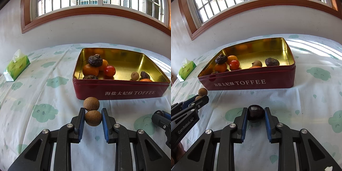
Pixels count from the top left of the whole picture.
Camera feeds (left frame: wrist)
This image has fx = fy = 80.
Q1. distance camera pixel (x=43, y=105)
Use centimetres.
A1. Somewhere near 15.9 centimetres.

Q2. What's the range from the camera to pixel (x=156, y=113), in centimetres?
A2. Close to 9.8 centimetres.

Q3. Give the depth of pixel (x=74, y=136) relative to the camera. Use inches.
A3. Its depth is about 2.6 inches.

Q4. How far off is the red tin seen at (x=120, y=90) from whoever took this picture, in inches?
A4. 5.4 inches or so.

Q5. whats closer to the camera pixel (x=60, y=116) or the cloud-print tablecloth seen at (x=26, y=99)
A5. pixel (x=60, y=116)

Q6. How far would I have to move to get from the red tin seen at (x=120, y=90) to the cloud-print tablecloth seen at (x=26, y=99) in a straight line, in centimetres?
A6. About 22.4 centimetres, straight-line.

